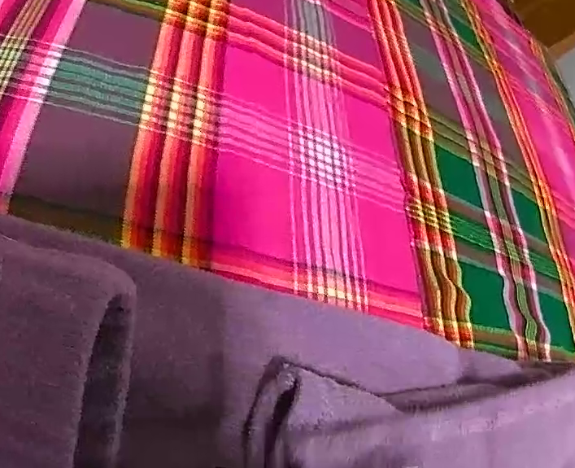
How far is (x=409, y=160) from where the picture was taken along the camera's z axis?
24.8 centimetres

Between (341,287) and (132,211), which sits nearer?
(132,211)

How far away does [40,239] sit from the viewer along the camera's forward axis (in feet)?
0.394

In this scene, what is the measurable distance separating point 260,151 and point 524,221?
0.191m

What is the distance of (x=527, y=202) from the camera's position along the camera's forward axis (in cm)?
31.3

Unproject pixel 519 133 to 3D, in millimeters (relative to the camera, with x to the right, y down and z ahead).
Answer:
(177, -86, 360)

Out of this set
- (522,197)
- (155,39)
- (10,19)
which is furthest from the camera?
(522,197)

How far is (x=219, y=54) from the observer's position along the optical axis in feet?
0.685

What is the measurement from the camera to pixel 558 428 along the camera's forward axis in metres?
0.178

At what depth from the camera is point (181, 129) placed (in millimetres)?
179

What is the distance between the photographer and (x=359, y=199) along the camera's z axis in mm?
213

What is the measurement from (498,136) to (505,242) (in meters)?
0.100

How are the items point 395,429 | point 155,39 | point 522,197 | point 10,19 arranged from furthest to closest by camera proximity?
point 522,197 → point 155,39 → point 10,19 → point 395,429

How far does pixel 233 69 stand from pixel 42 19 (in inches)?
3.29

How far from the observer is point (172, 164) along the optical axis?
0.169 meters

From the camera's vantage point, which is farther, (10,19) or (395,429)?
(10,19)

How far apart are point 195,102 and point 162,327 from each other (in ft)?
0.320

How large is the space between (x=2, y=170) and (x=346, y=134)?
0.148 meters

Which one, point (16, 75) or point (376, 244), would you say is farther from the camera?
point (376, 244)

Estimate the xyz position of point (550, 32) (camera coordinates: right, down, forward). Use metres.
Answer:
(0.541, -0.467, 0.921)

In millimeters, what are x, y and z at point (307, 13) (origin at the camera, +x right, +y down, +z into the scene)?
(9, -125, 262)

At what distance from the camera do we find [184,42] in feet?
0.660

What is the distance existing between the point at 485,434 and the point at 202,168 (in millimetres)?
138
